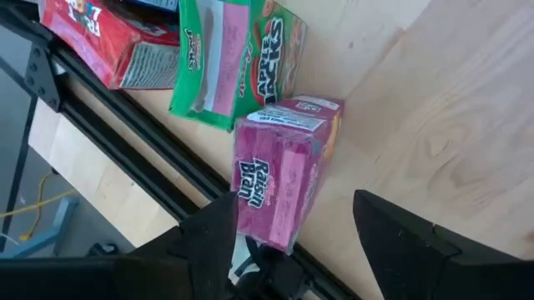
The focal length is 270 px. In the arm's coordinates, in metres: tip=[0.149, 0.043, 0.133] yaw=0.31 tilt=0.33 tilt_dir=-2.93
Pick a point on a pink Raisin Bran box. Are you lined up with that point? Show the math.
Pink Raisin Bran box: at (286, 134)
Where the gripper would land: (306, 176)
Offset right in the image ≈ -0.011 m
Offset up in the image ≈ 0.019 m
Image right, in the arm's axes = (cos(yaw), sin(yaw)) = (cos(0.31), sin(0.31)) = (0.952, 0.305)
Image up, in the arm's axes = (-sin(yaw), cos(yaw)) = (-0.305, 0.952)
Move = offset right * image right + offset up * image up = -0.011 * (0.952, 0.305) + 0.019 * (-0.305, 0.952) = (-0.016, 0.015) m
Target = tip + move = (0.149, 0.043) + (-0.016, 0.015) = (0.133, 0.058) m
Length of the move = sqrt((-0.016)^2 + 0.015^2) = 0.022 m
Lined up (within 0.02 m)? 0.022 >= 0.02, so no
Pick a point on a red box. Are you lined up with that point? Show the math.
Red box: at (128, 49)
Where the gripper would land: (306, 176)
Offset right in the image ≈ -0.106 m
Offset up in the image ≈ 0.061 m
Image right, in the arm's axes = (cos(yaw), sin(yaw)) = (cos(0.31), sin(0.31)) = (0.952, 0.305)
Image up, in the arm's axes = (-sin(yaw), cos(yaw)) = (-0.305, 0.952)
Move = offset right * image right + offset up * image up = -0.106 * (0.952, 0.305) + 0.061 * (-0.305, 0.952) = (-0.120, 0.026) m
Target = tip + move = (0.149, 0.043) + (-0.120, 0.026) = (0.029, 0.069) m
Length of the move = sqrt((-0.120)^2 + 0.026^2) = 0.123 m
Lined up (within 0.02 m)? 0.123 >= 0.02, so no
